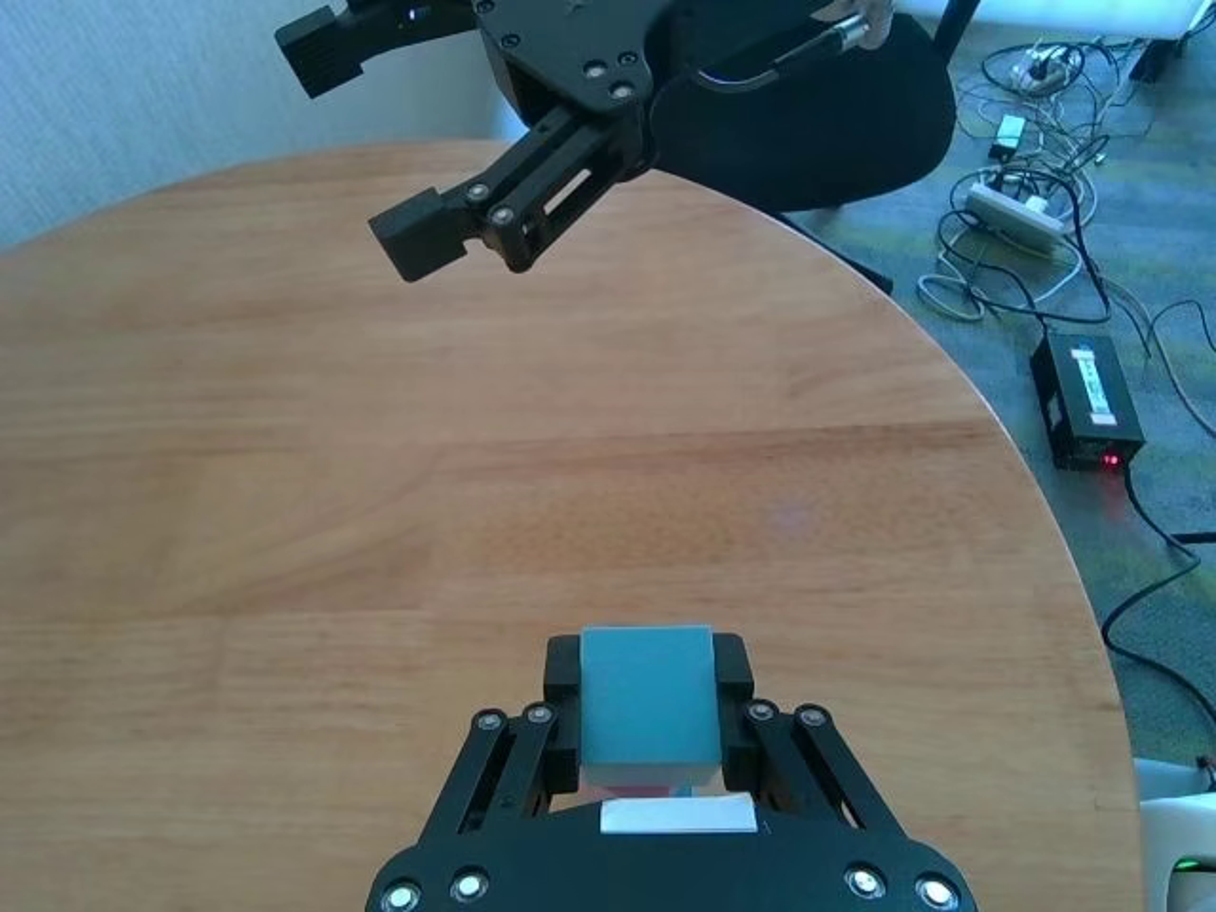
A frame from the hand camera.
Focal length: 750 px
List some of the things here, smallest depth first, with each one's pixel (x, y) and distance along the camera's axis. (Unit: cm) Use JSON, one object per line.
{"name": "black chair", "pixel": [857, 126], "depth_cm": 102.7}
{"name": "black power adapter", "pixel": [1083, 396], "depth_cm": 116.8}
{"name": "white power strip", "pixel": [1023, 223], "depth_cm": 142.1}
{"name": "black power adapter", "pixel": [1007, 141], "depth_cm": 162.8}
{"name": "white power strip", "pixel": [1042, 73], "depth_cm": 180.7}

